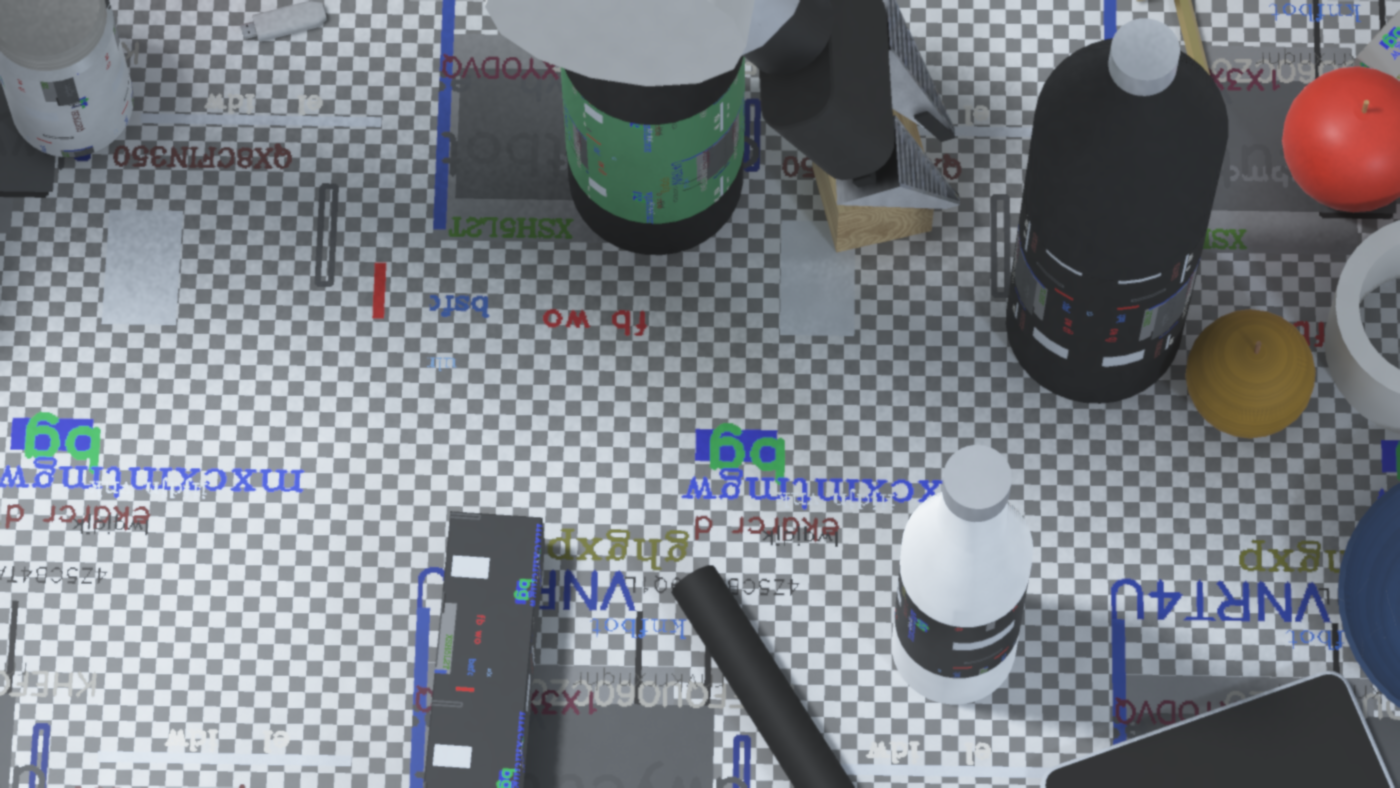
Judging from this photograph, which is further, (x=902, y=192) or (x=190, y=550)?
(x=190, y=550)

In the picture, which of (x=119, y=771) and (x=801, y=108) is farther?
(x=119, y=771)

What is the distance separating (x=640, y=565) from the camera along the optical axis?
237.4 centimetres

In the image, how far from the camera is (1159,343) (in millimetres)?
2355

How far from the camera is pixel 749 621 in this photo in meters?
2.35

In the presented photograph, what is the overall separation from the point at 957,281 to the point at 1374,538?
244mm

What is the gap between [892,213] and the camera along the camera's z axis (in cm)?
240.6

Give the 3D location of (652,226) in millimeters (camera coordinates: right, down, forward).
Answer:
(-23, -82, 2401)

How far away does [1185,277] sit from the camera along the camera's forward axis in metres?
2.29

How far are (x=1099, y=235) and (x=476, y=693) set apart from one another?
0.37 meters

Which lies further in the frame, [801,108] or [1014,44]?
[1014,44]

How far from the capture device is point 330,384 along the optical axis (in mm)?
2410

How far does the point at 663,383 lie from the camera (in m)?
2.41

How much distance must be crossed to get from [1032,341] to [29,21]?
50.9cm

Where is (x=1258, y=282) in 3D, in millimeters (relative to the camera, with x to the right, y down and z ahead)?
(278, -55, 2428)

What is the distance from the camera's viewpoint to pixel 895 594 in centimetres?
236.8

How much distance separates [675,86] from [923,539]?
241 millimetres

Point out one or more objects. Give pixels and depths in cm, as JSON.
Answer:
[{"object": "bottle", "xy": [962, 582], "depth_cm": 220.5}]
